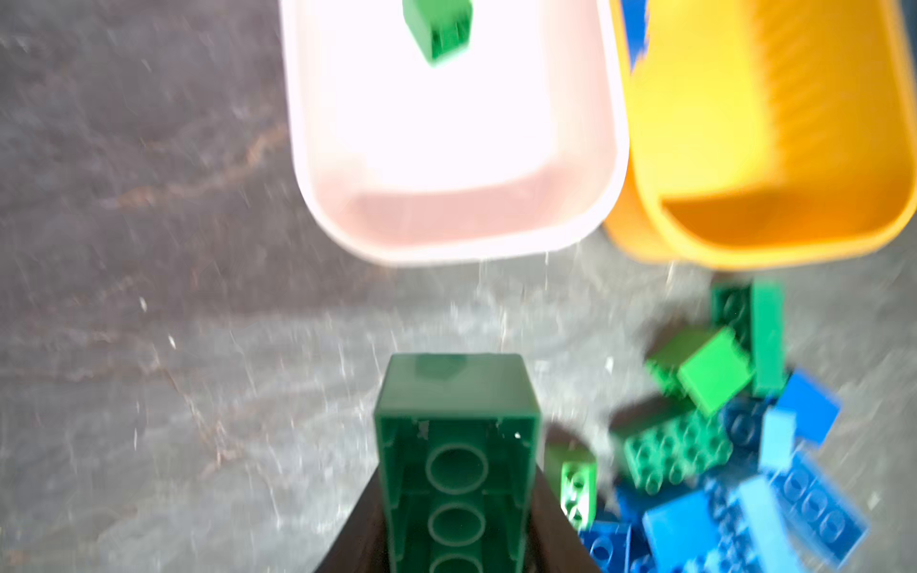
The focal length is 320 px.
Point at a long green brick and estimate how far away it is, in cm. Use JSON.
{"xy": [456, 407], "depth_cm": 6.3}
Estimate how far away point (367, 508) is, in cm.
7.1
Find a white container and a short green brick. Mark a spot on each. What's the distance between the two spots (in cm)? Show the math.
White container: pixel (466, 160), depth ≈ 22.2 cm
Short green brick: pixel (746, 307), depth ≈ 20.6 cm
Gap across the image ≈ 20.2 cm
Depth gap = 22.2 - 20.6 = 1.6 cm
Straight-line distance = √(gap across the image² + depth gap²) = √(20.2² + 1.6²) = 20.3 cm
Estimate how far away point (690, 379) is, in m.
0.192
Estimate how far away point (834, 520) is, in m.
0.199
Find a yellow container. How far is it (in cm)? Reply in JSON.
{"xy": [772, 98], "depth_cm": 23.3}
